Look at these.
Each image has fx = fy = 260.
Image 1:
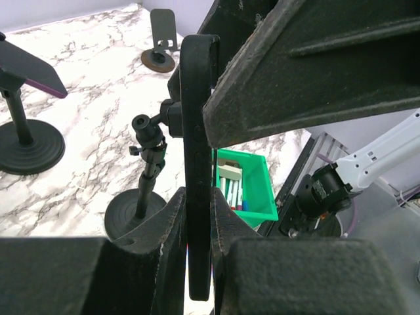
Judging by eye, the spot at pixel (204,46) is 0.094 meters from the camera.
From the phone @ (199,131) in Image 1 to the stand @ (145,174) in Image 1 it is 0.236 meters.
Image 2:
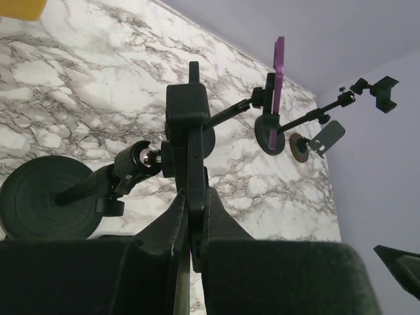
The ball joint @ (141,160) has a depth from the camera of 0.178 meters.
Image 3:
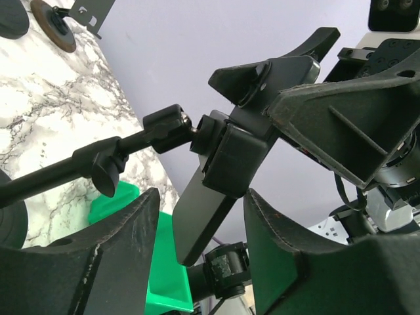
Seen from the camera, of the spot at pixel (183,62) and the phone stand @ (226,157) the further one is the spot at pixel (183,62).
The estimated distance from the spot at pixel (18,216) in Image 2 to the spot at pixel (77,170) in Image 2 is 0.077 meters.
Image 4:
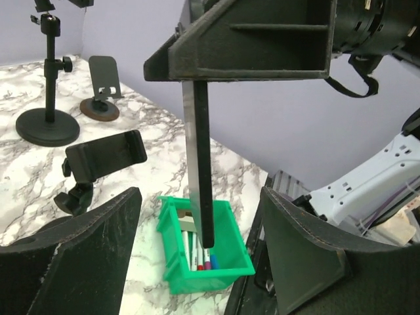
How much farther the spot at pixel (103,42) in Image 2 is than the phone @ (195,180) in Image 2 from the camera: 0.318 meters.
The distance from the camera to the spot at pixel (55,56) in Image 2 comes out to 0.381 meters.
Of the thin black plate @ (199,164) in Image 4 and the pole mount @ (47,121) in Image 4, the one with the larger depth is the pole mount.
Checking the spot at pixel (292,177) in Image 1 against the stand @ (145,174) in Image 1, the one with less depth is the stand @ (145,174) in Image 1.
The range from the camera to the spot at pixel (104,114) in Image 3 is 0.516 meters.
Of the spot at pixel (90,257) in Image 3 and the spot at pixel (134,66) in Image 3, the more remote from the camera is the spot at pixel (134,66) in Image 3.
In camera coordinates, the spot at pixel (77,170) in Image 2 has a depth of 0.317 meters.
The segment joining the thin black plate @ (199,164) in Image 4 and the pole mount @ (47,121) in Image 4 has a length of 0.507 meters.
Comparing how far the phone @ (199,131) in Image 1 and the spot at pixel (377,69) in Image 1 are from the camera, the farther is the phone @ (199,131) in Image 1.
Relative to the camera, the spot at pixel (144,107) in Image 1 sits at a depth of 0.601 meters.
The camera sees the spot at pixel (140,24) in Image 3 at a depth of 0.651 meters.
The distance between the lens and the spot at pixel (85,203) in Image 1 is 0.434 meters.
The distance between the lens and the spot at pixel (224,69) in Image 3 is 0.189 meters.
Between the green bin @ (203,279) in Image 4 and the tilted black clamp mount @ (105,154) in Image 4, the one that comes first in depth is the tilted black clamp mount.
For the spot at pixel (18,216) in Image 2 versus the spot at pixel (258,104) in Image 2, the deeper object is the spot at pixel (258,104) in Image 2.
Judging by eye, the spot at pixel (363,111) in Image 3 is 0.144 meters from the camera.
